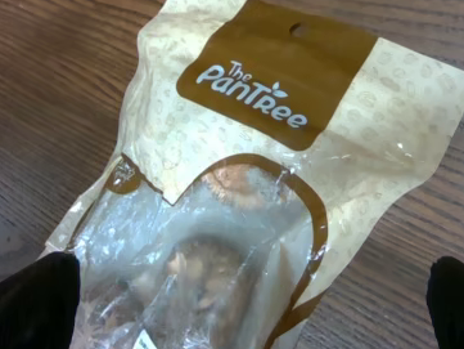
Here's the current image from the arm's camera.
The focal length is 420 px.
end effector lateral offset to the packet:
right by 13 mm
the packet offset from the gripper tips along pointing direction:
84 mm
